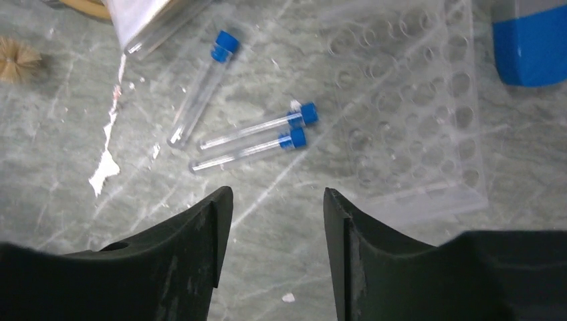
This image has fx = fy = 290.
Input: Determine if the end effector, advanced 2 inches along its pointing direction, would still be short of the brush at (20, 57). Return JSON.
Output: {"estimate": true}
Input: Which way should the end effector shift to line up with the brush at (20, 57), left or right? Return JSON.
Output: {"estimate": "left"}
